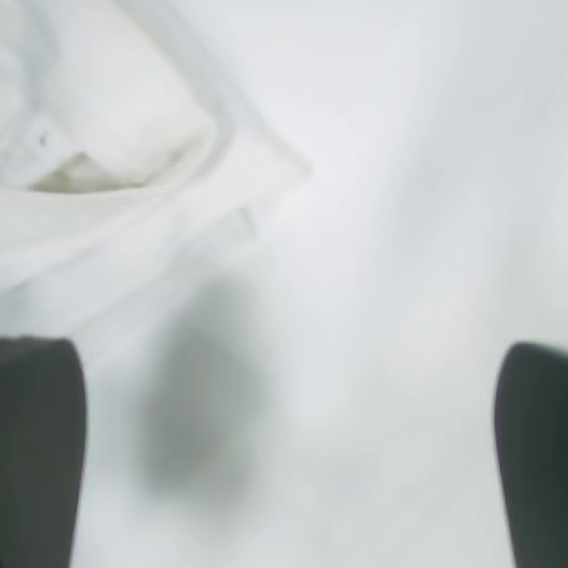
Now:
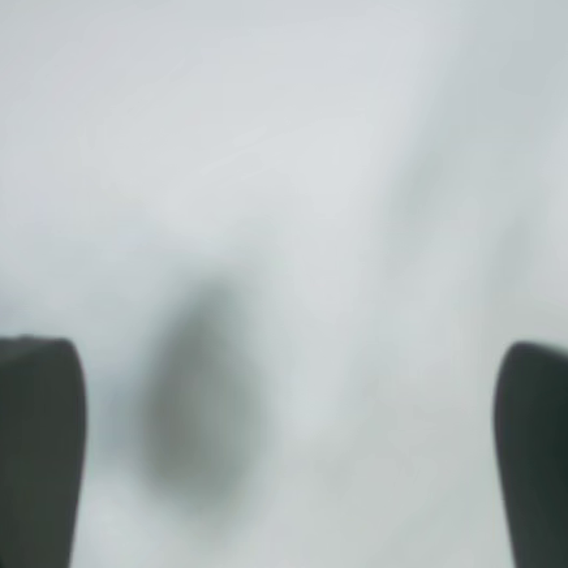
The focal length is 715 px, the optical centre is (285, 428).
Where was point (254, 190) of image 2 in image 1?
[219, 162]
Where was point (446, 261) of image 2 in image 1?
[422, 233]
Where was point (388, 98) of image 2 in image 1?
[360, 62]
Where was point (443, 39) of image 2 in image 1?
[418, 0]
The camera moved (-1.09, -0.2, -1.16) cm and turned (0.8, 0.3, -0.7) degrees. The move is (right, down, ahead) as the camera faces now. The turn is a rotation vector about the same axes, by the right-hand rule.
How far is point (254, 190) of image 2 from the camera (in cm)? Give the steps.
In image 1: (219, 162)
Lens distortion: small
With the camera's turn undone = (219, 162) rotated by (-0.8, -0.3, 0.7) degrees = (219, 172)
Shift in x = 219 − 254 = -35 px
Pixels from centre = 219 − 285 = -66 px
Depth = (focal length × move right − pixels from centre × move ahead) / shift = (715 × (-1.09) − (-66) × (-1.16)) / (-35) = (-779.35 − 76.56) / (-35) = -855.91 / (-35) = 24.5 cm
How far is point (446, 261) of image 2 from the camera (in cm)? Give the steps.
In image 1: (422, 233)
Lens distortion: small
With the camera's turn undone = (422, 233) rotated by (-0.8, -0.3, 0.7) degrees = (420, 246)
Shift in x = 420 − 446 = -26 px
Pixels from centre = 420 − 285 = 135 px
Depth = (focal length × move right − pixels from centre × move ahead) / shift = (715 × (-1.09) − 135 × (-1.16)) / (-26) = (-779.35 − (-156.6)) / (-26) = -622.75 / (-26) = 24.0 cm
